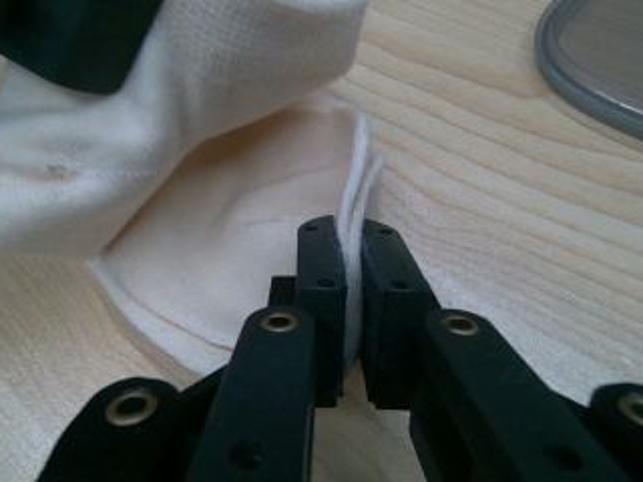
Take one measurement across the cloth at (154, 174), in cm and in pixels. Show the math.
Physical size ≈ 6.6 cm
Edge pixels: (154, 25), (154, 340)
Size in the image = 340 − 25 = 315 px
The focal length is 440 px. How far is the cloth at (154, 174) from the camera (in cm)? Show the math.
Depth = focal length × physical size ÷ size in the image = 440 × 6.6 ÷ 315 = 9.2 cm
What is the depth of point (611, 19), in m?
0.157
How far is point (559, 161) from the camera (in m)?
0.130
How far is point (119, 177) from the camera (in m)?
0.089
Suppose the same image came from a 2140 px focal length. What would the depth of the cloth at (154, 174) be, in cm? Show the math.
Depth = focal length × physical size ÷ size in the image = 2140 × 6.6 ÷ 315 = 44.8 cm
